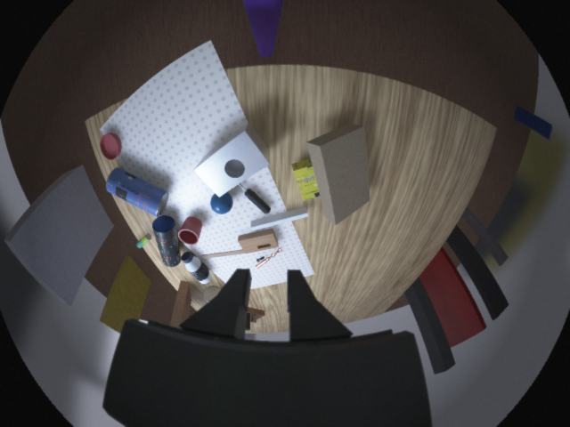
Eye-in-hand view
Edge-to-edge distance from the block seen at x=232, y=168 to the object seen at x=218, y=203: 0.5 in
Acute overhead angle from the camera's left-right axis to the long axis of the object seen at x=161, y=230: 74 deg
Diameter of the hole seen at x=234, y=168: 1.2 in
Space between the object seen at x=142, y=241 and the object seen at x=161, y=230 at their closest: 1.5 in
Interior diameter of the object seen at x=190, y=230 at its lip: 1.6 in
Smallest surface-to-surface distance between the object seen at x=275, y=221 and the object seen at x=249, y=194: 0.7 in
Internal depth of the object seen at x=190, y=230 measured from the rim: 1.3 in
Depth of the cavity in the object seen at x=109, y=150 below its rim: 0.5 in
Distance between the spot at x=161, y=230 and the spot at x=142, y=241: 5.4 in
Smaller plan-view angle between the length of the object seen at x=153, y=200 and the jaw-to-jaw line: 34 deg
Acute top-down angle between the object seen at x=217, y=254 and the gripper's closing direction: 9 deg
